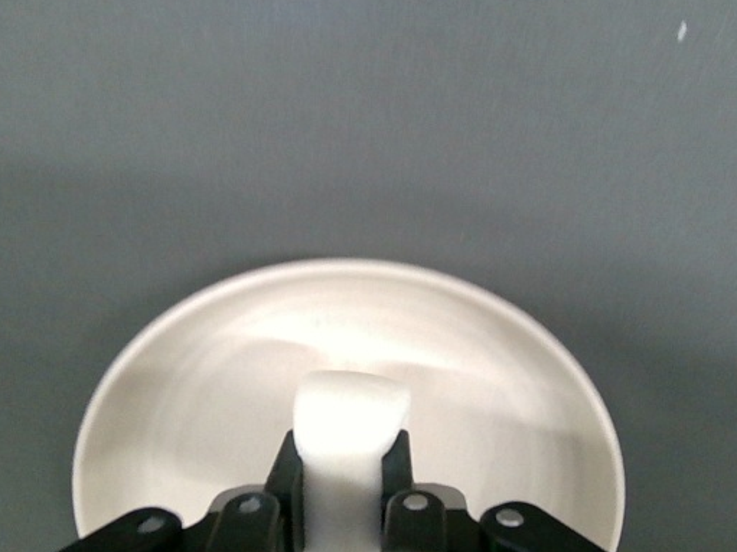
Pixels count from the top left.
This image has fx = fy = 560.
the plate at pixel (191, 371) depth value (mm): 205
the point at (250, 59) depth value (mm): 186
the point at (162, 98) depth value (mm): 190
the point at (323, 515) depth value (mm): 144
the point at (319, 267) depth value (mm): 182
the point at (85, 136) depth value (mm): 195
